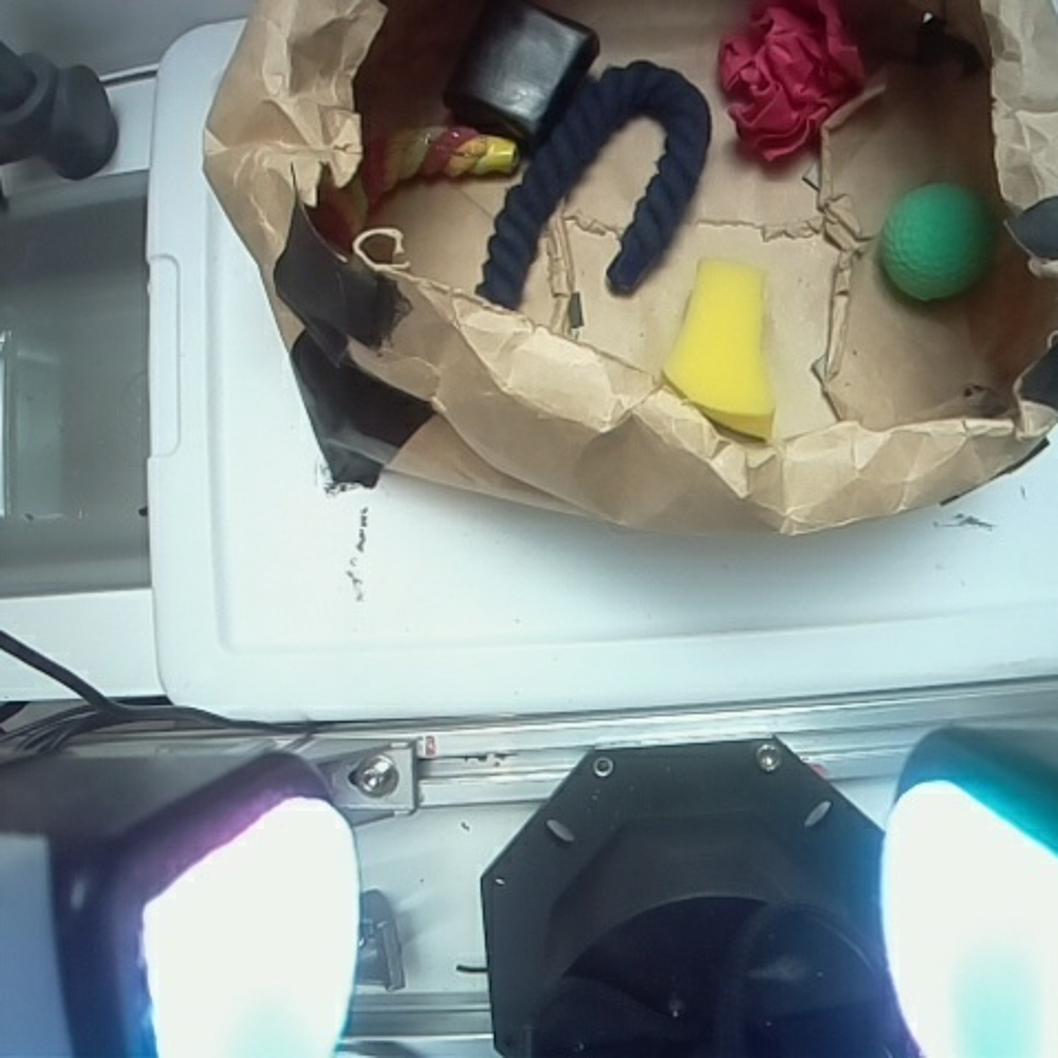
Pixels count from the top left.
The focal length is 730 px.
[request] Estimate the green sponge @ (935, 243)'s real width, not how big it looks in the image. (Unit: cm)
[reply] My estimate is 3.9 centimetres.
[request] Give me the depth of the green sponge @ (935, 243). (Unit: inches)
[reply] That's 9.9 inches.
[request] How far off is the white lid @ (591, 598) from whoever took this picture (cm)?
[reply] Depth: 27.8 centimetres.
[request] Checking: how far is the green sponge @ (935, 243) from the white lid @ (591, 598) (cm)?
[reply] Somewhere around 17.9 centimetres.
